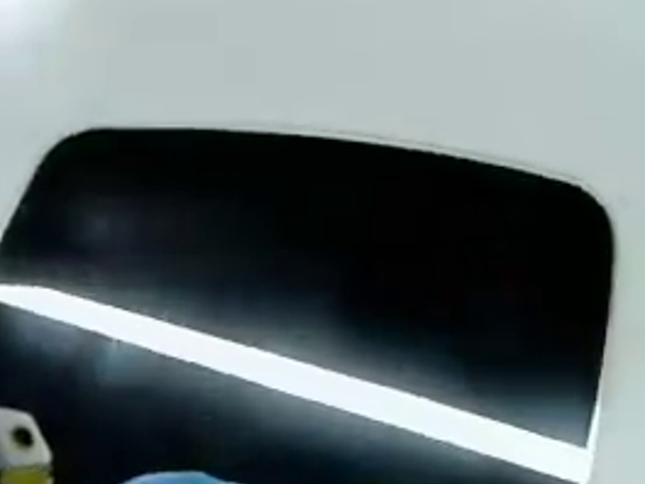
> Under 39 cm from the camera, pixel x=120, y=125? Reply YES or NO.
YES
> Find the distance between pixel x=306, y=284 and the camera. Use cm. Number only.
15.5
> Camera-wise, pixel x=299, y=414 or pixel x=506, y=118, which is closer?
pixel x=299, y=414
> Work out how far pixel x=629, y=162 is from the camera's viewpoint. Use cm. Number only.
16.9
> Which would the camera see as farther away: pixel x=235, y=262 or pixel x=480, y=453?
pixel x=235, y=262
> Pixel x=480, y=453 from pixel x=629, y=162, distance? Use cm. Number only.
12.4
